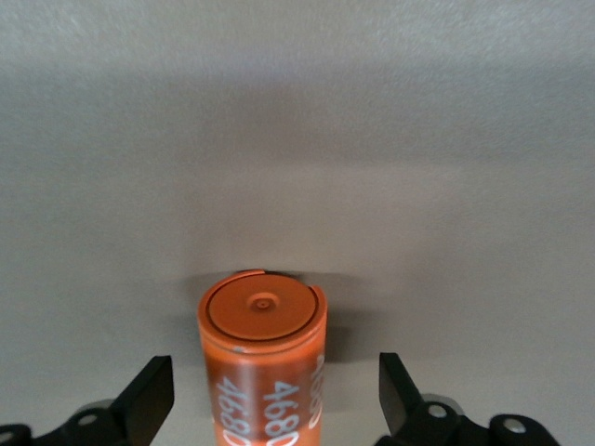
Guess how far point (314, 163) is from the lens. Report lengths in mm.
The depth of point (314, 163) is 128 millimeters.
Quick one: depth of point (441, 225)? Report lengths in mm.
The range from the camera to point (441, 225) is 141 millimeters.
What distance is point (134, 307) from the camera at? Report lengths in mm.
The distance from the camera to point (134, 307) comes out to 152 millimeters.
Work out whether point (429, 190) or point (531, 430) is the more distant one.
Between point (429, 190) and point (531, 430), the object deeper in the scene is point (429, 190).
What's the distance to point (207, 124) from the camera position? Report lengths in mm.
Point (207, 124) has a depth from the camera of 121 millimeters.
Report the point-to-point distance between point (134, 307) and point (314, 163). Report lengths in mm.
Measured point to point, point (134, 307) and point (314, 163) are 97 millimeters apart.
Depth reading at point (547, 245)? Report lengths in mm.
Point (547, 245) is at a depth of 147 millimeters.
